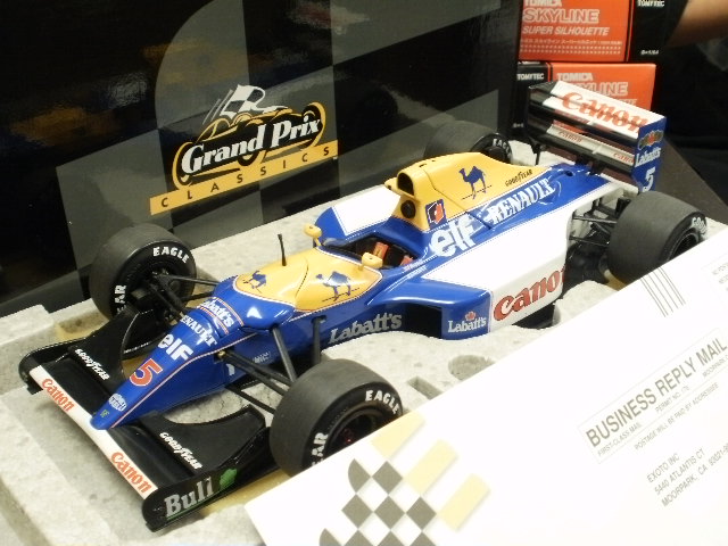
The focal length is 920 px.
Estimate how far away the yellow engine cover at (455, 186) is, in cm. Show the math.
Edges: (409, 223), (537, 166)
Real span: about 5.2 cm
Apparent span = sqrt((537 - 409)^2 + (223 - 166)^2) = 140 px
Depth = focal length * real span / apparent span = 920 * 5.2 / 140 = 34.2 cm
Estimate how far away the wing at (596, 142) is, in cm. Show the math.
Edges: (526, 109), (661, 156)
Real span: about 5.8 cm
Apparent span = sqrt((661 - 526)^2 + (156 - 109)^2) = 143 px
Depth = focal length * real span / apparent span = 920 * 5.8 / 143 = 37.3 cm
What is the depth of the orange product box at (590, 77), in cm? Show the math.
Edges: (514, 93), (653, 96)
Real span: about 8.6 cm
Apparent span = sqrt((653 - 514)^2 + (96 - 93)^2) = 139 px
Depth = focal length * real span / apparent span = 920 * 8.6 / 139 = 56.9 cm
